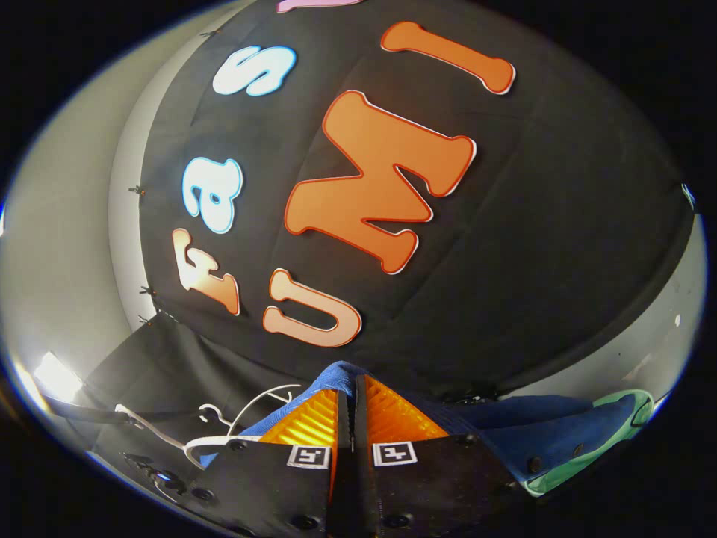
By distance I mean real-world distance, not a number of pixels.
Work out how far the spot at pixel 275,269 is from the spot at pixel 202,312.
Estimated: 49.8 centimeters.
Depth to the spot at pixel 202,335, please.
I'd estimate 88.8 centimeters.
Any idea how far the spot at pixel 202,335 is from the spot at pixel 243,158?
Estimated: 88.6 centimeters.
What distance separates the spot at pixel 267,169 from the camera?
Close to 46.6 centimeters.
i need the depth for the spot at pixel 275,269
Approximately 58.4 centimeters.
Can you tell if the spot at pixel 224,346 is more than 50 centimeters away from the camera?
yes
